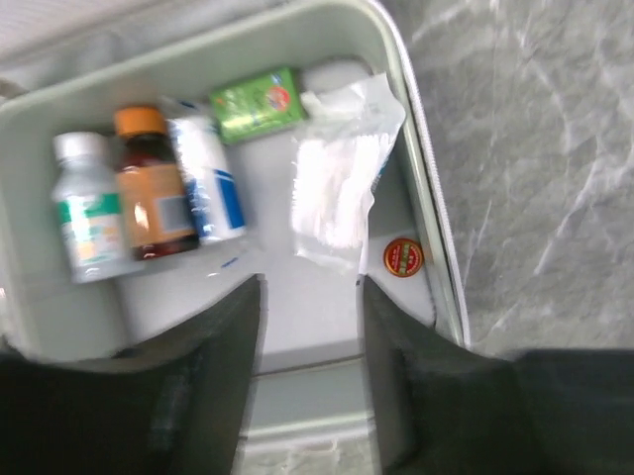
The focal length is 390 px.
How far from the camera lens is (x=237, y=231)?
0.844 ft

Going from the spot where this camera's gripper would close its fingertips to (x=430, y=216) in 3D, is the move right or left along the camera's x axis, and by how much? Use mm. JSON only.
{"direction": "right", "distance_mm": 57}

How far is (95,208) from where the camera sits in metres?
0.254

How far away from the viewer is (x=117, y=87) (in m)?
0.226

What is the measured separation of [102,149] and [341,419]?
0.771 ft

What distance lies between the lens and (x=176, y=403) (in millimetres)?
61

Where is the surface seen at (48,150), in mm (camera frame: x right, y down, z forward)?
(-185, -57, 258)

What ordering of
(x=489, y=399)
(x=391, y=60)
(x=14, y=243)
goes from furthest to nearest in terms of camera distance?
(x=14, y=243), (x=391, y=60), (x=489, y=399)

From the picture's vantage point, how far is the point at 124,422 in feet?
0.169

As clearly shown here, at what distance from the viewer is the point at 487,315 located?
266mm

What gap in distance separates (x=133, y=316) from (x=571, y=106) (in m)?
0.344

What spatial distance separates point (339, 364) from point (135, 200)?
0.175 meters

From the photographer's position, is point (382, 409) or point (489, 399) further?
point (382, 409)

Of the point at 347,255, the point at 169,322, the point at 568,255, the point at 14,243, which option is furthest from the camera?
the point at 169,322

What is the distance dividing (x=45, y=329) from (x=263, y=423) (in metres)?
0.149

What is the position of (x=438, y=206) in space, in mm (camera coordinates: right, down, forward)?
(55, -14, 188)

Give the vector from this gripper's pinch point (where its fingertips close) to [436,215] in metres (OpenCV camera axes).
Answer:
(0.060, -0.028, 0.042)

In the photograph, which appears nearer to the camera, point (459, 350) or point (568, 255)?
point (459, 350)

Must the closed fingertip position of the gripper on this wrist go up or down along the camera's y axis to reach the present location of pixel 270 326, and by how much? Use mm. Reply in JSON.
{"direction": "down", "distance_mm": 47}

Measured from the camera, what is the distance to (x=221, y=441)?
86mm

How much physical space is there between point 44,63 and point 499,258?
29.4 centimetres

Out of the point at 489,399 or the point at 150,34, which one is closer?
the point at 489,399

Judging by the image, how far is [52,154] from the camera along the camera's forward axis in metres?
0.261

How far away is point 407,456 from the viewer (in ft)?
0.214

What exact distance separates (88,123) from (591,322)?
36.3cm

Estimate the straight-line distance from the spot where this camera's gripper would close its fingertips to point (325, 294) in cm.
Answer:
12.7

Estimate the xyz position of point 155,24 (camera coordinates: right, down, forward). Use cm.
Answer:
(-8.6, -10.7, 19.5)
